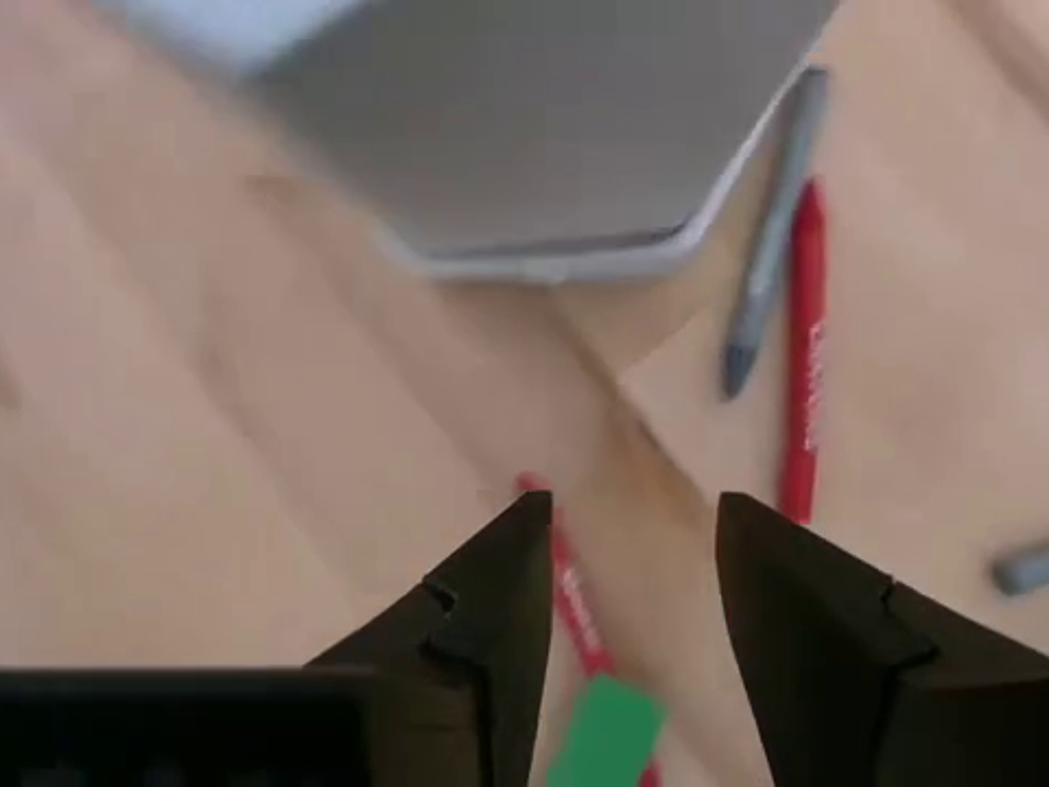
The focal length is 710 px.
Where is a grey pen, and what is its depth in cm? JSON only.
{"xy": [807, 99], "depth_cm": 18.1}
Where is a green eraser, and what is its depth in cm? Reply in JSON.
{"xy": [617, 718], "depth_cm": 17.3}
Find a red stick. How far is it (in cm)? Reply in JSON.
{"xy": [807, 232], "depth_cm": 18.0}
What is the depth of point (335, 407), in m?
0.195
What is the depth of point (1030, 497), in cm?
17.2
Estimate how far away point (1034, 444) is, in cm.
17.2
